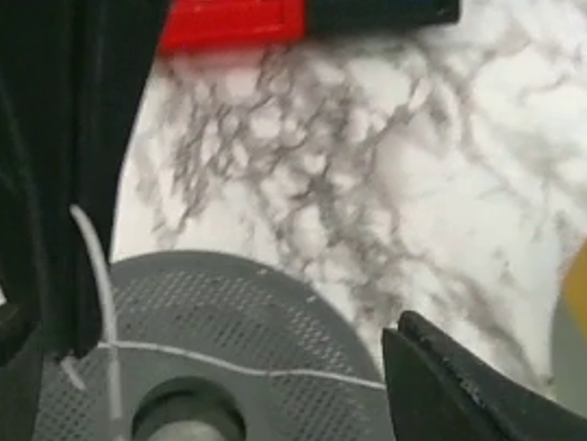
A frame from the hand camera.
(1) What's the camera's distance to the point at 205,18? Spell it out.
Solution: Sixty centimetres.
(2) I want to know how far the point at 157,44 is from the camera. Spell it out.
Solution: Sixteen centimetres.
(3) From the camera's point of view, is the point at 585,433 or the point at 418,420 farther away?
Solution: The point at 418,420.
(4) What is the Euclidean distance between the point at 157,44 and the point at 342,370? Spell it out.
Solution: Twenty-nine centimetres.
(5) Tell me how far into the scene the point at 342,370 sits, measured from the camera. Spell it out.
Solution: Forty-three centimetres.
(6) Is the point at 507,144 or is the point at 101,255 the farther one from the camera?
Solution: The point at 507,144.
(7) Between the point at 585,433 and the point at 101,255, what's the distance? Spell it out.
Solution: Eleven centimetres.
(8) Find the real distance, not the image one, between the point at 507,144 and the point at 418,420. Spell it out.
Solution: Fifty-two centimetres.
